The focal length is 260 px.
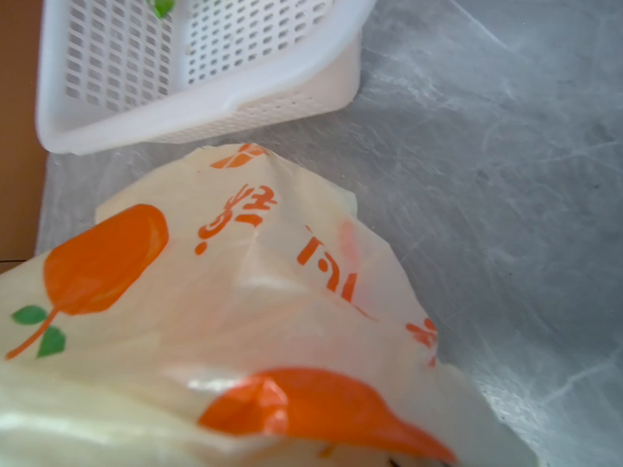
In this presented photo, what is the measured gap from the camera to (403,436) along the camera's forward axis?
63mm

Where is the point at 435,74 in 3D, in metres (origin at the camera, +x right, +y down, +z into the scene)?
(0.078, -0.095, 0.170)

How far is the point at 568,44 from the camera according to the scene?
0.145m

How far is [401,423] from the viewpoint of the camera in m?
0.064

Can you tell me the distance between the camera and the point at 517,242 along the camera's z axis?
0.496 ft

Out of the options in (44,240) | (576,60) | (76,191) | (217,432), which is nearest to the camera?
(217,432)

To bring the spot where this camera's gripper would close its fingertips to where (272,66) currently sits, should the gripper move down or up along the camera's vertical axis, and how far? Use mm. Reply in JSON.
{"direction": "up", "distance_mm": 106}

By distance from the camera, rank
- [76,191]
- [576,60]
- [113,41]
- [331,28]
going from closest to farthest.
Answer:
[331,28] < [576,60] < [113,41] < [76,191]

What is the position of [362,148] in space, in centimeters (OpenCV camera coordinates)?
(3.5, -5.7, 18.8)

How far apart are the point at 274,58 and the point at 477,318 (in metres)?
0.163

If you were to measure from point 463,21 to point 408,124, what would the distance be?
0.207 ft

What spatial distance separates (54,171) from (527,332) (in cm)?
61.5

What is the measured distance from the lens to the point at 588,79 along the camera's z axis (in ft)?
0.465

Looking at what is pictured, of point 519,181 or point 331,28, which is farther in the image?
point 519,181

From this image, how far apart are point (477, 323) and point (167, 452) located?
160 millimetres

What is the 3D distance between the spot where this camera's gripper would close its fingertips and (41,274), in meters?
0.116

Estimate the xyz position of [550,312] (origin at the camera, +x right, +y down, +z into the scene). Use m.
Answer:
(0.122, 0.038, 0.145)

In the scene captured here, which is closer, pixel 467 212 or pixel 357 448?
pixel 357 448

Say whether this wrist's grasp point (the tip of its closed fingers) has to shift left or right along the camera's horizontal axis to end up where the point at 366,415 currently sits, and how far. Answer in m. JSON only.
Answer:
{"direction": "right", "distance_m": 0.021}

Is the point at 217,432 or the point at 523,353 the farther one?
the point at 523,353

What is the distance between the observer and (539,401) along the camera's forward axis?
0.145 m

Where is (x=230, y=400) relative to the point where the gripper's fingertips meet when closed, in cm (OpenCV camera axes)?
(-1.2, -0.9, -3.1)

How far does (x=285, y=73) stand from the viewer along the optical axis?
3.67 inches

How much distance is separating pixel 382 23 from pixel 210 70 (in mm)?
162

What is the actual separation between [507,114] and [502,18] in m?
0.054

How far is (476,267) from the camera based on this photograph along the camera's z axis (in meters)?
0.158

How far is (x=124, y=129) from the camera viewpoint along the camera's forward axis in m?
0.138
